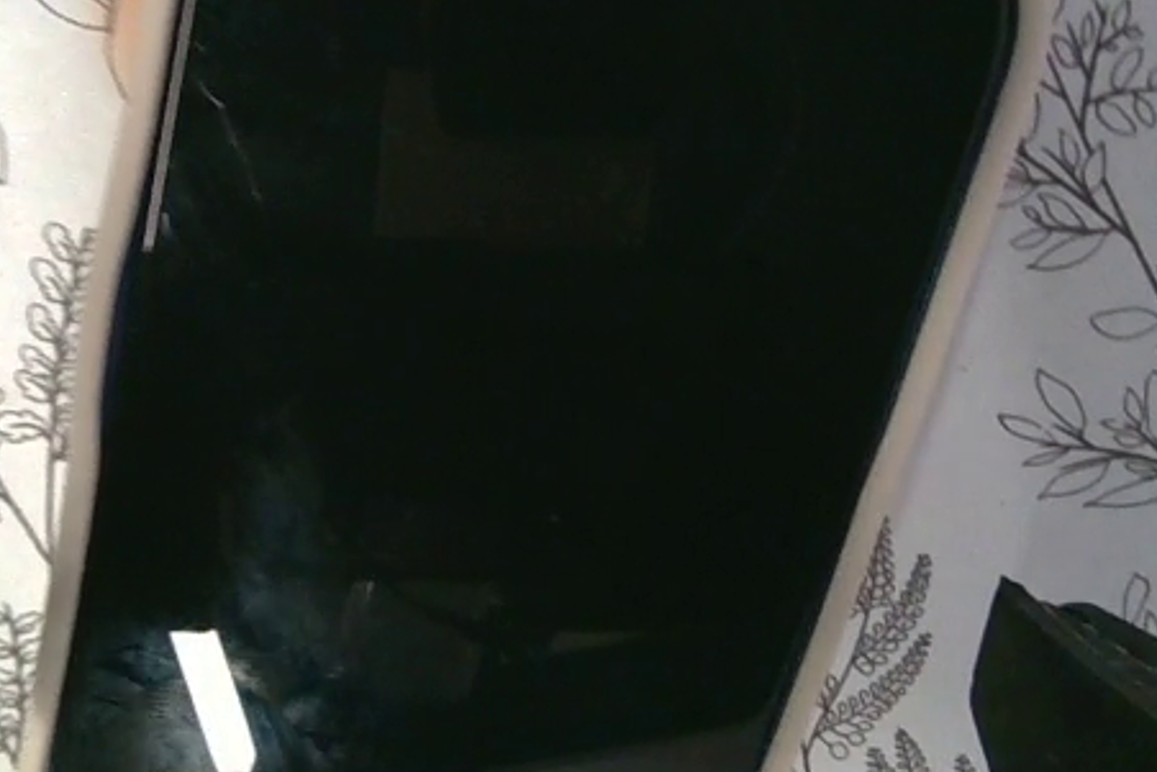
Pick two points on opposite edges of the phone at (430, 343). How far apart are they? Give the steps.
Physical size ≈ 8.5 cm
Opposite edges: (96, 284), (917, 430)
Apparent size = √((917 - 96)² + (430 - 284)²) = 834 px
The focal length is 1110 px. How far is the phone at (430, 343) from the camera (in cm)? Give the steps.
Distance from the camera = focal length × physical size / apparent size = 1110 × 8.5 / 834 = 11.3 cm
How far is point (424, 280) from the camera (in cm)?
10.8
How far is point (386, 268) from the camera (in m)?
0.11
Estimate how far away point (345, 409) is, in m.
0.11
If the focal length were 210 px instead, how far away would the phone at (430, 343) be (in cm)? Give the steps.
Distance from the camera = focal length × physical size / apparent size = 210 × 8.5 / 834 = 2.1 cm
